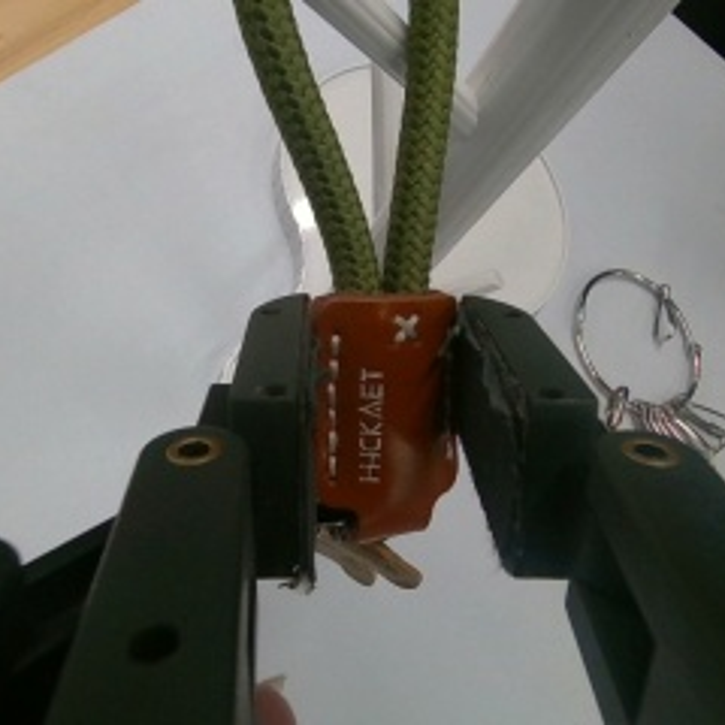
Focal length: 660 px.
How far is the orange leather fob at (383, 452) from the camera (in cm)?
10.2
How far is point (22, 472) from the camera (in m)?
0.249
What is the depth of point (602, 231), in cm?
40.0
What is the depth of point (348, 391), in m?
0.100
